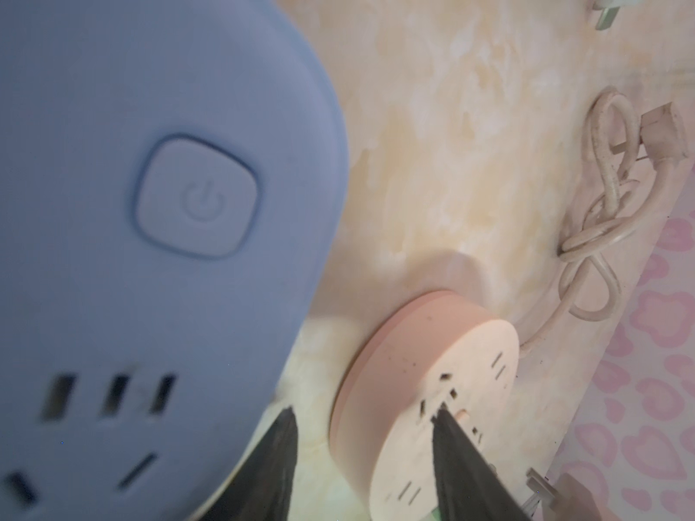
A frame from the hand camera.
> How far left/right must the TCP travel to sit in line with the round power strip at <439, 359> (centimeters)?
2.6 centimeters right
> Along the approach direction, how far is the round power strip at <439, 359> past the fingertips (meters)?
0.014 meters
